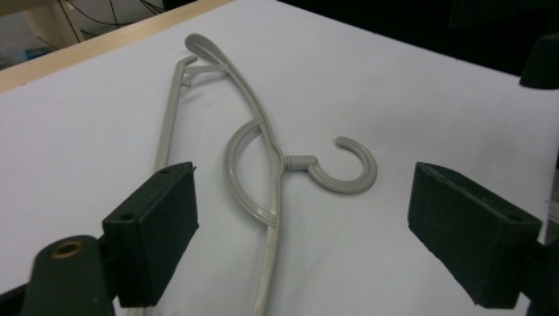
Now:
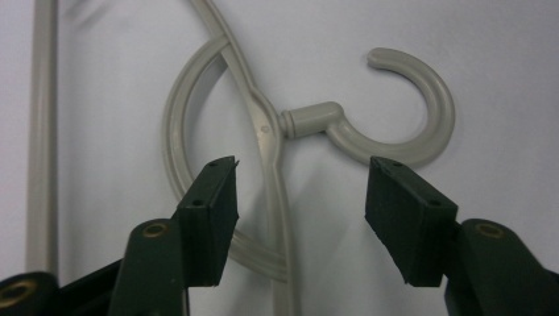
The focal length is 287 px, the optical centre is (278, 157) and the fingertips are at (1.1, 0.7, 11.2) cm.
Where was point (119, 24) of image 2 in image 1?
[205, 104]
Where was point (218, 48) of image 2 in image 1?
[258, 123]
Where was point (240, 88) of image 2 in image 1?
[266, 142]
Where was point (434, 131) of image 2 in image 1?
[365, 177]
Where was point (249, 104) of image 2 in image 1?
[270, 150]
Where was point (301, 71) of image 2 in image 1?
[299, 141]
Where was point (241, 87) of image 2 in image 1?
[267, 142]
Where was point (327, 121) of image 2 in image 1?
[308, 164]
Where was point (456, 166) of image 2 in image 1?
[375, 197]
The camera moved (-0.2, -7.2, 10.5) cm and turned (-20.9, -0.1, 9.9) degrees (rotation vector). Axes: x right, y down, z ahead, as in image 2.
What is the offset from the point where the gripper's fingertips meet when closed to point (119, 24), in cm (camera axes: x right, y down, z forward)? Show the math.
In image 1: (205, 104)
Lens distortion: small
With the camera's turn undone = (205, 104) rotated by (20.9, 0.1, -9.9) degrees = (176, -1)
Disparity in x = 176 - 119 = 57 px
Pixels from centre = 176 - 278 = -102 px
Depth = (focal length * move right - pixels from centre * move ahead) / disparity = (287 * (-0.2) - (-102) * 10.5) / 57 = (-57.4 - (-1071)) / 57 = 1013.6 / 57 = 17.8 cm
Right of the camera = (x - centre x) * depth / focal length = (119 - 278) * 17.8 / 287 = -9.9 cm
Down from the camera = (y - centre y) * depth / focal length = (24 - 157) * 17.8 / 287 = -8.2 cm
From the fingertips = (right, down, depth) - fingertips = (-9.9, -8.2, 17.8) - (1.1, 0.7, 11.2) = (-11.0, -8.9, 6.6) cm
Between the fingers? no
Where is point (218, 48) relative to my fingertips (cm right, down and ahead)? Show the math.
In image 1: (258, 123)
Lens distortion: small
With the camera's turn undone = (258, 123) rotated by (20.9, 0.1, -9.9) degrees = (240, 12)
Disparity in y = 12 - 48 = -36 px
Pixels from centre = 12 - 157 = -145 px
Depth = (focal length * move down - pixels from centre * move ahead) / disparity = (287 * (-7.2) - (-145) * 10.5) / (-36) = (-2066.4 - (-1522.5)) / (-36) = -543.9 / (-36) = 15.1 cm
Right of the camera = (x - centre x) * depth / focal length = (218 - 278) * 15.1 / 287 = -3.2 cm
Down from the camera = (y - centre y) * depth / focal length = (48 - 157) * 15.1 / 287 = -5.7 cm
From the fingertips = (right, down, depth) - fingertips = (-3.2, -5.7, 15.1) - (1.1, 0.7, 11.2) = (-4.3, -6.4, 3.9) cm
Between the fingers? no
